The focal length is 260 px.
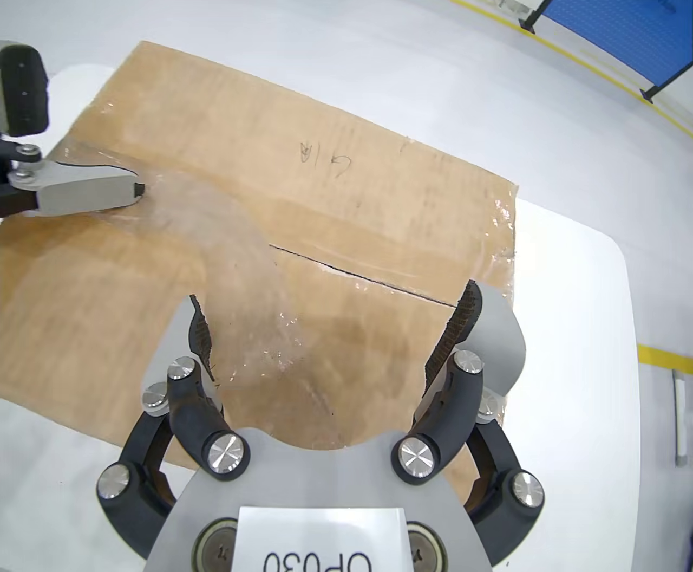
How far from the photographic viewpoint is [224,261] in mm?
152

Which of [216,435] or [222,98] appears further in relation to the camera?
[222,98]

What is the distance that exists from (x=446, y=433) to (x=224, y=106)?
0.733 feet

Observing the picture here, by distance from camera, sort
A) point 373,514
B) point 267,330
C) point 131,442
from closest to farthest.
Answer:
1. point 373,514
2. point 131,442
3. point 267,330

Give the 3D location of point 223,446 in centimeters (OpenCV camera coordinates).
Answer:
(-2.4, 3.8, 5.6)

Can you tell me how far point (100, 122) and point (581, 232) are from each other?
392mm

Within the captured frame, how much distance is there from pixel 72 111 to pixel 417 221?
0.794 feet

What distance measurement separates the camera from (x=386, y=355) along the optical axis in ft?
0.51

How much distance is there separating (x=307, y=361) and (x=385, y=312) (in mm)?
56

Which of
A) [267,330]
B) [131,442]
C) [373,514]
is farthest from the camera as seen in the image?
[267,330]

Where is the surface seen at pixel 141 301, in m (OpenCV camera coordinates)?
(-0.102, 0.014, 0.136)

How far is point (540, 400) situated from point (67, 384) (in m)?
0.28

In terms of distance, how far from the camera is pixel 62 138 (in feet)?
0.48

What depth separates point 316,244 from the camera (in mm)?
167

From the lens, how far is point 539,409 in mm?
162

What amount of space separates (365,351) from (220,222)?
117 millimetres

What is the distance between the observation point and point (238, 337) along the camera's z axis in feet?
0.47

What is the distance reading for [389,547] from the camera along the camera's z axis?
4.4cm

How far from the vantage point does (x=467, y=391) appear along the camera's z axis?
2.73 inches

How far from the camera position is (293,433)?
135mm

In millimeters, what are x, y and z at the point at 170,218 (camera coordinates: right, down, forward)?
(-95, -34, 151)

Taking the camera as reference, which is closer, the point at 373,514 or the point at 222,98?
the point at 373,514

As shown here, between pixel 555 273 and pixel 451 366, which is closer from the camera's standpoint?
pixel 451 366
